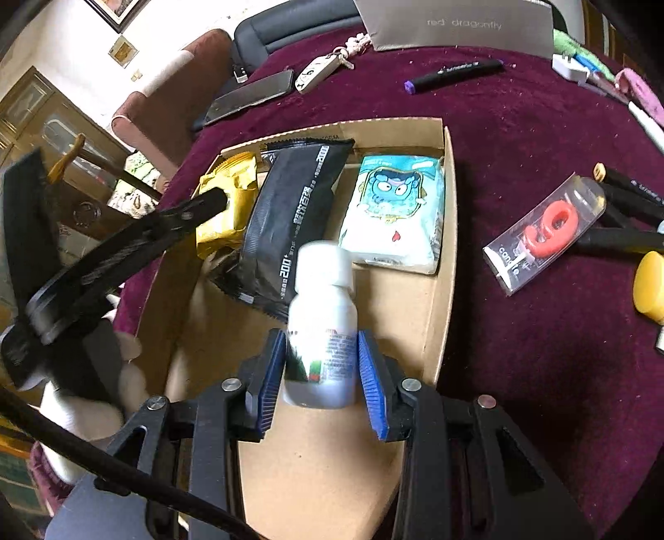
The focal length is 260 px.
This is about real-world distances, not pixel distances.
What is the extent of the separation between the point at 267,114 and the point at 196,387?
12.87 inches

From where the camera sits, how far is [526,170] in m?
0.130

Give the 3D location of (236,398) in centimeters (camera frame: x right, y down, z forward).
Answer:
(-2.7, 4.1, 7.4)

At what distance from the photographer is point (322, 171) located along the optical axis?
0.153 metres

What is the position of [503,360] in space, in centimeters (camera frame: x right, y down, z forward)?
(9.7, 4.6, 10.3)

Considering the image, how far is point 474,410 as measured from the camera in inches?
2.47

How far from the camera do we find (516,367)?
0.098 m

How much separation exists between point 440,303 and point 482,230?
0.065 metres

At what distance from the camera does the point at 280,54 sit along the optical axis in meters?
0.409

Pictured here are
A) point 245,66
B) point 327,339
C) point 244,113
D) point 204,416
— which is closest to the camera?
point 204,416

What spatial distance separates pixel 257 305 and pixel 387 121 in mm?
144

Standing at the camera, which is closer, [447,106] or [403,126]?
[403,126]

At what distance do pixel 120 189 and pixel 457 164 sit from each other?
259.7 cm

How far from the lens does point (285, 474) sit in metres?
0.118

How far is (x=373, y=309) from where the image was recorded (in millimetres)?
141

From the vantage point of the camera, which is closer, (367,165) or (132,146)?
(367,165)

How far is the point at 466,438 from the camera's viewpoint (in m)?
0.060

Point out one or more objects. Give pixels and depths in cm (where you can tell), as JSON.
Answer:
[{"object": "black pouch", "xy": [290, 219], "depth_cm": 14.5}, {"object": "white bottle", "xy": [324, 320], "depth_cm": 10.8}, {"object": "yellow packet", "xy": [239, 203], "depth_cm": 18.0}, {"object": "red ring", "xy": [547, 226]}, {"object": "tissue pack", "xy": [394, 212], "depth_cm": 13.5}]
